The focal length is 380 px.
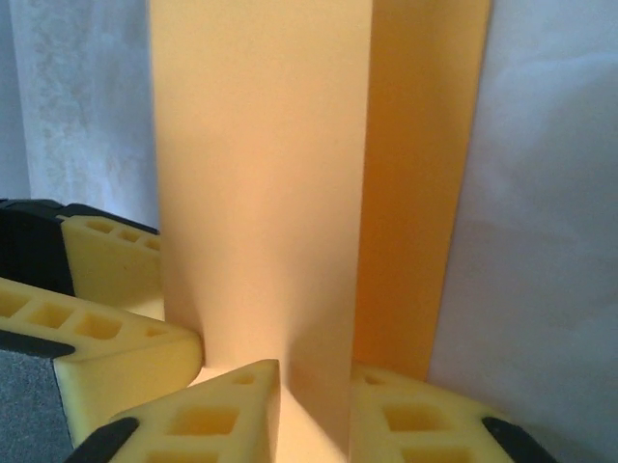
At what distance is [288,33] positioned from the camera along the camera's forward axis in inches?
2.95

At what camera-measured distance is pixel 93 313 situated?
0.338 feet

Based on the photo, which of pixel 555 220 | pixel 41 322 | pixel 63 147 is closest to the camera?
pixel 555 220

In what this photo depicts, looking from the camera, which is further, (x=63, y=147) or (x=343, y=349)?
(x=63, y=147)

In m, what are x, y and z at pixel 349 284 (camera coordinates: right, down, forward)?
(0.008, 0.010, 0.077)

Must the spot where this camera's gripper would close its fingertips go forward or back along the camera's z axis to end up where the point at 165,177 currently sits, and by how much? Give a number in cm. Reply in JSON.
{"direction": "forward", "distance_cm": 1.8}

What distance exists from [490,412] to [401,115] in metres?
0.056

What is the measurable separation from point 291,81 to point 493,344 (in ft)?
0.218

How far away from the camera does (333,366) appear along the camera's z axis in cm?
8.3

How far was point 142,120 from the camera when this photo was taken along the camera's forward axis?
0.192m

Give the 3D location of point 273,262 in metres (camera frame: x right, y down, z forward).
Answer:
(-0.008, 0.006, 0.089)

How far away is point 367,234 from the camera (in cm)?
7.8

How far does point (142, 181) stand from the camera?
0.203m

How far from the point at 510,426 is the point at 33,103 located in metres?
0.529

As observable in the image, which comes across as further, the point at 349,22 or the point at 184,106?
the point at 184,106

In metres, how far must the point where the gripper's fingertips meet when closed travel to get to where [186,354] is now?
0.039

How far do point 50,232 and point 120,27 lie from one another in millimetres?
124

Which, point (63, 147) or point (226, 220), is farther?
point (63, 147)

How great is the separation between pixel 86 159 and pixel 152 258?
18.3cm

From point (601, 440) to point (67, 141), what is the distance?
0.381 meters

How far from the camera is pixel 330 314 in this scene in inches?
3.17

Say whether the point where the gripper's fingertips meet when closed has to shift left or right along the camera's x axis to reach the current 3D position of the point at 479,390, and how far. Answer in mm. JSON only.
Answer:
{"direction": "right", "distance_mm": 35}

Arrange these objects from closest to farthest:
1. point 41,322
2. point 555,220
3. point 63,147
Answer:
point 555,220, point 41,322, point 63,147

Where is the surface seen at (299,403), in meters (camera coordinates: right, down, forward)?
(-0.002, 0.040, 0.091)

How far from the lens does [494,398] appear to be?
7.6cm

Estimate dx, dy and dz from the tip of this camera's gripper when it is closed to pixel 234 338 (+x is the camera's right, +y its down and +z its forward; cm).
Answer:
(-2.1, -0.7, 1.0)

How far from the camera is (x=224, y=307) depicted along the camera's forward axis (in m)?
0.104
